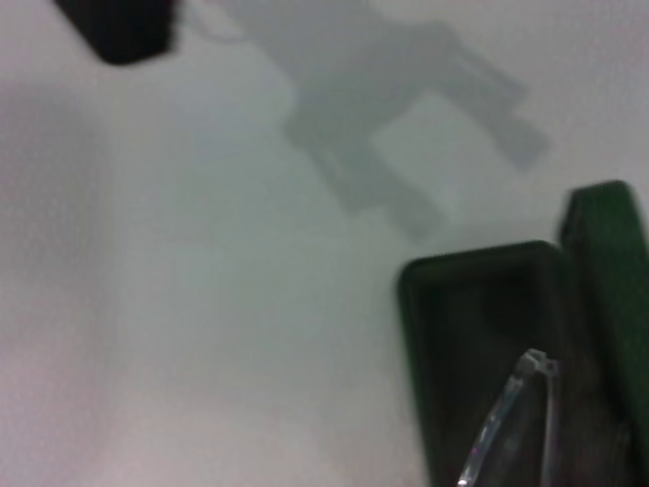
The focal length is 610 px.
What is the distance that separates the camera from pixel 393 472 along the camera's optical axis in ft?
0.765

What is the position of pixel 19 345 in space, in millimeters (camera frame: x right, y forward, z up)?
(-121, 242, -39)

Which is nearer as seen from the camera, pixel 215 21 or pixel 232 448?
pixel 232 448

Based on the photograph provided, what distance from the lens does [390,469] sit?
0.766 feet

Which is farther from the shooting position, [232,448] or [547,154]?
[547,154]

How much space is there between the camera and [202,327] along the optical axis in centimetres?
24.6

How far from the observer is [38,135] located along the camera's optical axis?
0.886 feet

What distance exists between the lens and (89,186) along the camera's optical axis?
0.263 metres

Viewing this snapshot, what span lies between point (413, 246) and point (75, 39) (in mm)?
181

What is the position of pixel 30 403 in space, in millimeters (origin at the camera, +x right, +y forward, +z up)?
(-114, 235, -60)

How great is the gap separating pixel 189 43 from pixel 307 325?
5.64 inches

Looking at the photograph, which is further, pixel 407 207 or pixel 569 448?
pixel 407 207

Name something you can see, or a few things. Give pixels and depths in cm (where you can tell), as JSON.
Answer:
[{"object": "case", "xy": [477, 345], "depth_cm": 23.8}, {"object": "glasses", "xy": [496, 415]}]

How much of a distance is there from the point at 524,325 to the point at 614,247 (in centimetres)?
6.7

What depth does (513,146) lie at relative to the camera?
0.276 meters

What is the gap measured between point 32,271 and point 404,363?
0.506 ft

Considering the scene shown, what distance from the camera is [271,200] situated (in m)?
0.264

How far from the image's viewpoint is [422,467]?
0.767 feet
